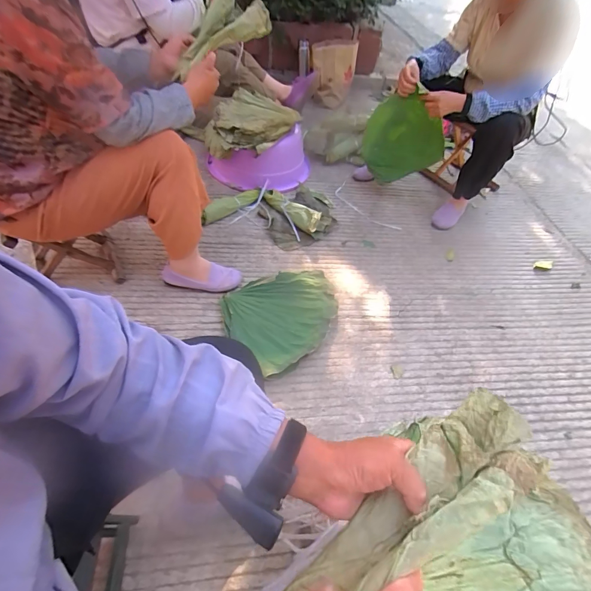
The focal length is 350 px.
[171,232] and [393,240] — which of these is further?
[393,240]

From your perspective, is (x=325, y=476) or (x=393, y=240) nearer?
(x=325, y=476)

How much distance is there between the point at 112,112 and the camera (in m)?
0.71

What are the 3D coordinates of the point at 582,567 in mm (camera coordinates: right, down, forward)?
(377, 357, 466)

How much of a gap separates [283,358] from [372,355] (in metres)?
0.27

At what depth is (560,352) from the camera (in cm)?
109.8

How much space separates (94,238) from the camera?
1.16 m

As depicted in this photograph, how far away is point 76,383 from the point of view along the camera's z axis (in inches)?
11.52

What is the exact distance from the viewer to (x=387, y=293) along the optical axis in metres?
1.20

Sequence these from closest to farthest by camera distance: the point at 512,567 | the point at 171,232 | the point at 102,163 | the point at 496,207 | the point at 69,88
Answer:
the point at 512,567
the point at 69,88
the point at 102,163
the point at 171,232
the point at 496,207

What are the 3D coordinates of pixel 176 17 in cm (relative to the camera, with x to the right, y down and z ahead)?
(-37.7, -88.3, 112.5)

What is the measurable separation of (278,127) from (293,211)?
335mm

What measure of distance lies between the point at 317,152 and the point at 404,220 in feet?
1.73

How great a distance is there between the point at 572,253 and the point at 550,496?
50.23 inches

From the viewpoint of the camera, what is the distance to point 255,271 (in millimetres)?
1191

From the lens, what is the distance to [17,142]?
0.72m

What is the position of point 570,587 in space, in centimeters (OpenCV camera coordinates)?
(35.2, 37.4, 45.4)

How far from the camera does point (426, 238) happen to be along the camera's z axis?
4.627ft

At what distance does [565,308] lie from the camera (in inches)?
48.07

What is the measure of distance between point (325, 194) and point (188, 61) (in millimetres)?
711

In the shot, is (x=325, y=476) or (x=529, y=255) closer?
(x=325, y=476)

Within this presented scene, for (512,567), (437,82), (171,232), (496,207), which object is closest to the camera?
(512,567)

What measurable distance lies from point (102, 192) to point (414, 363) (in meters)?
0.93
